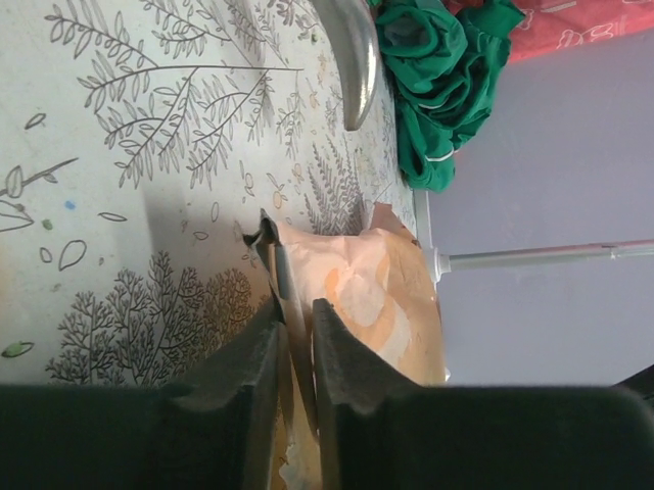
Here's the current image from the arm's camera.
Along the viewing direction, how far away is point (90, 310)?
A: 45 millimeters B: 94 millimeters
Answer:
B
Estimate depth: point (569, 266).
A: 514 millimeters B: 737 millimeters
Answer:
B
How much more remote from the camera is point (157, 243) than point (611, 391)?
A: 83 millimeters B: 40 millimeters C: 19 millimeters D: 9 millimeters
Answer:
A
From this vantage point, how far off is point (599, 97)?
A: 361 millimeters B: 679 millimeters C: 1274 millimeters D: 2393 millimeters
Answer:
B
